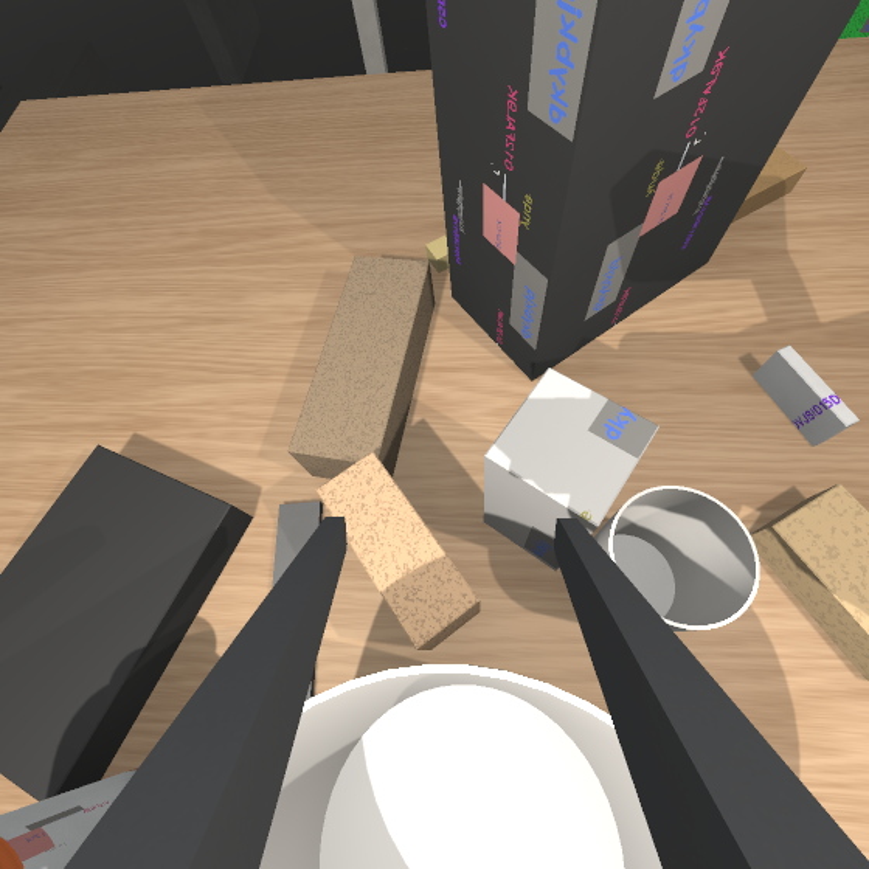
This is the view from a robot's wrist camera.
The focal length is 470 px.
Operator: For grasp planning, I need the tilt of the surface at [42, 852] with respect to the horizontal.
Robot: 90 deg
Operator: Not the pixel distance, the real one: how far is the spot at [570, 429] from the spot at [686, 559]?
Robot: 5.0 in
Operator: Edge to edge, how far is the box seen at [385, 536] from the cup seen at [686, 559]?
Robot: 2.4 in
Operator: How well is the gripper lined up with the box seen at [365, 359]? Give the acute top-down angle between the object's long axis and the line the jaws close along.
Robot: 79 deg
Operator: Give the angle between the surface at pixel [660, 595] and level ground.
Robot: 0 deg
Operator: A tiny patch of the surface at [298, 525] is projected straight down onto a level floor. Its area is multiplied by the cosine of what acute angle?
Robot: 0 deg
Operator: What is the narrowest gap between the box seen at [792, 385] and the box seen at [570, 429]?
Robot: 5.8 in
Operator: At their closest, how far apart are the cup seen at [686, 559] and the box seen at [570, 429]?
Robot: 0.2 in
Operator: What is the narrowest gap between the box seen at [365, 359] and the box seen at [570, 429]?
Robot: 2.7 in
